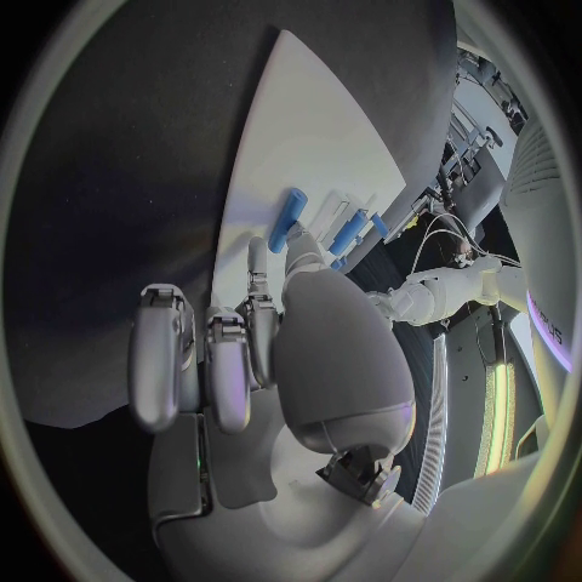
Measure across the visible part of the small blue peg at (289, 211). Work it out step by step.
Physical size ≈ 5.2 cm
Edges: (271, 250), (300, 190)
Size in the image = √((300 − 271)² + (250 − 190)²) = 67 px
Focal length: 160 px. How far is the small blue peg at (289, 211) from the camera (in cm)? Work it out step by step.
Distance from the camera = focal length × physical size / size in the image = 160 × 5.2 / 67 = 12.4 cm
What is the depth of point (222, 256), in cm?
12.6
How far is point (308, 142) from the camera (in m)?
0.090
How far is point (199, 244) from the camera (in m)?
0.104
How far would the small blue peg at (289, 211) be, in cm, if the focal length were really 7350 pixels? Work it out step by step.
Distance from the camera = focal length × physical size / size in the image = 7350 × 5.2 / 67 = 570.4 cm
